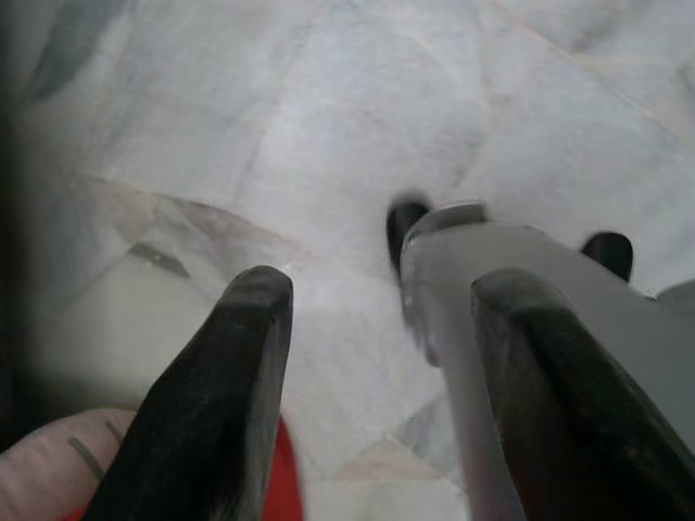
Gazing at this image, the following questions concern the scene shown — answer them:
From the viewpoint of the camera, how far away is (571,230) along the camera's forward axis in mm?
597

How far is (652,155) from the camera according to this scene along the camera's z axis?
58.9cm

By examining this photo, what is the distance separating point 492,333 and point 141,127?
658 millimetres

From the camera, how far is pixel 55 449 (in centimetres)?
51.0

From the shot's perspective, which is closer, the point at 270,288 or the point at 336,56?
the point at 270,288

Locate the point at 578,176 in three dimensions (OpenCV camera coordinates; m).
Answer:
(0.311, -0.114, 0.591)

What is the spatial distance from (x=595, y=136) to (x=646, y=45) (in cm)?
13.7

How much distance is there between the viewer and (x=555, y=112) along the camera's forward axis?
0.587 metres

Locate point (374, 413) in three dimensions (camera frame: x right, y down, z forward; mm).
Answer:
(36, 225, 640)

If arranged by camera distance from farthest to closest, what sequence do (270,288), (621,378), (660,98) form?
(660,98), (270,288), (621,378)

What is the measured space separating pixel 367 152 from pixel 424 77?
0.126 m

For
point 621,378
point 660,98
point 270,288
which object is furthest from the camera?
point 660,98

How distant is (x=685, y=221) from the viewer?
595 millimetres

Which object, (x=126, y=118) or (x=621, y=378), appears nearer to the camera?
(x=621, y=378)

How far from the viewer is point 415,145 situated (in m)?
0.598

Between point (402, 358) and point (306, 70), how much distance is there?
0.427 meters

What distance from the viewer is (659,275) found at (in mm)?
601

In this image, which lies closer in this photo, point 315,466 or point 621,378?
point 621,378

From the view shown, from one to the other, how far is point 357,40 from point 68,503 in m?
0.654

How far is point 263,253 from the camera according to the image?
0.623 metres

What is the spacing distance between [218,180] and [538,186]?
0.444 metres

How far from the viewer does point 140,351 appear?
0.656m

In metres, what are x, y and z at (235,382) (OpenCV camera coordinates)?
(-0.016, 0.017, 0.060)
